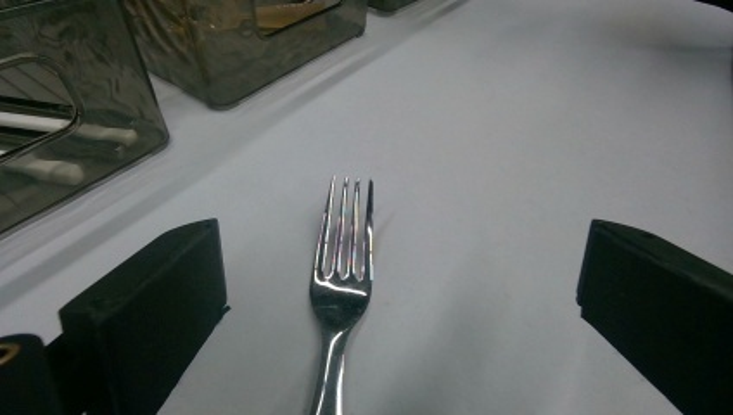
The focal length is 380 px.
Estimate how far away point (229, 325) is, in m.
0.137
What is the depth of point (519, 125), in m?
0.236
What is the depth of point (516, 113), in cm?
24.6
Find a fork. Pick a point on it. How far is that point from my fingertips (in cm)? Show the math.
Where the fingertips would meet: pixel (398, 232), depth ≈ 11.4 cm
Fork: pixel (339, 284), depth ≈ 15.2 cm
Forward = object depth - fingertip depth = 15.2 - 11.4 = 3.8 cm
Right of the fingertips ≈ -2.0 cm
Down from the fingertips ≈ 2.3 cm
Total distance = √(forward² + right² + down²) = √(3.8² + (-2.0)² + 2.3²) = 4.9 cm
